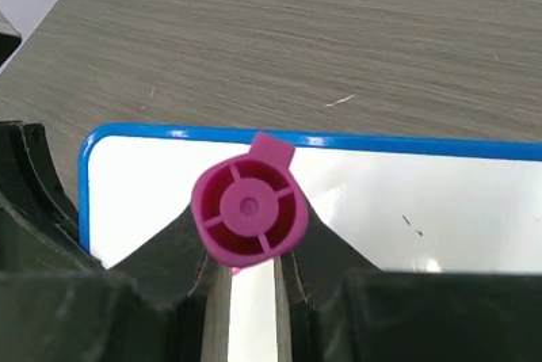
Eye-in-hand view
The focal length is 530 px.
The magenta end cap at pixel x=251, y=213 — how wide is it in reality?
1.7 cm
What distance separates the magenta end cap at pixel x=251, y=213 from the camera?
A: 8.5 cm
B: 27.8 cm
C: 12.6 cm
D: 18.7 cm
A
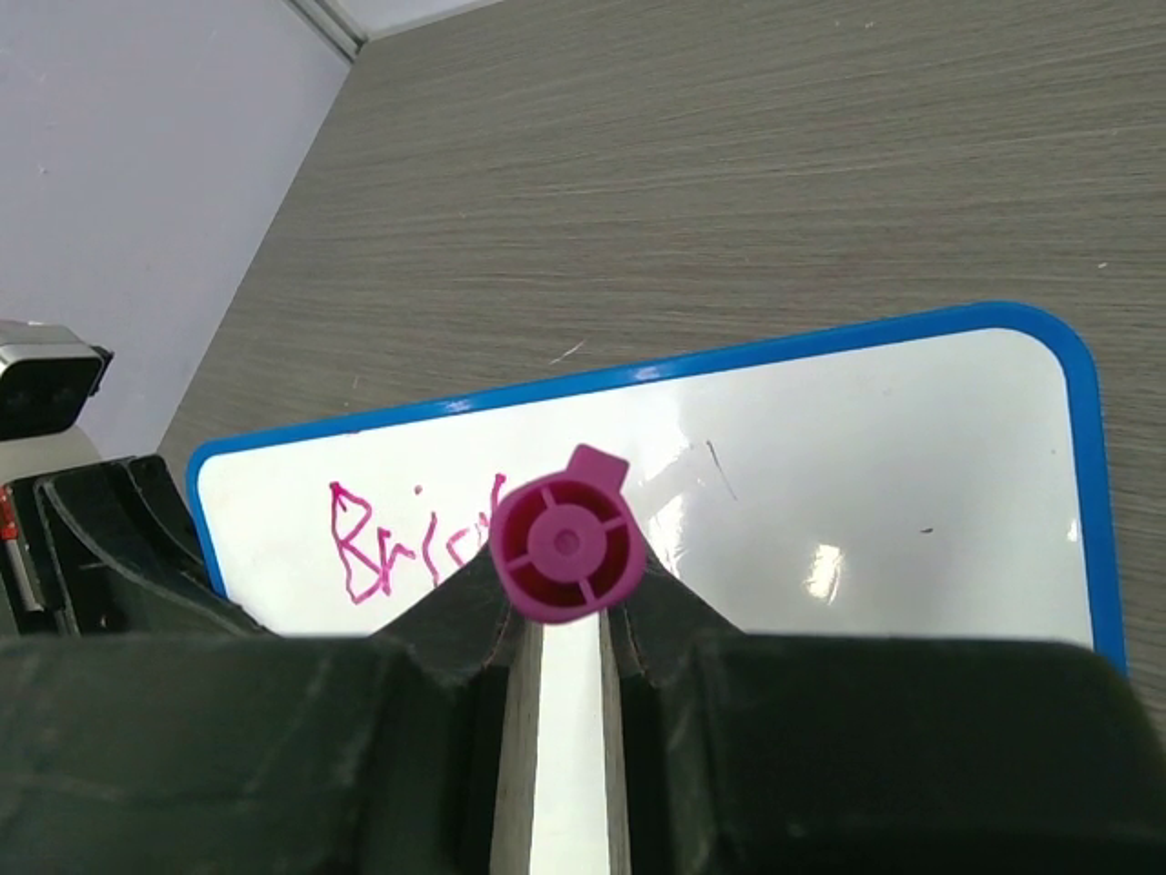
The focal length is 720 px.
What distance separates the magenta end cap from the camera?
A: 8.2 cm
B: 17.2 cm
A
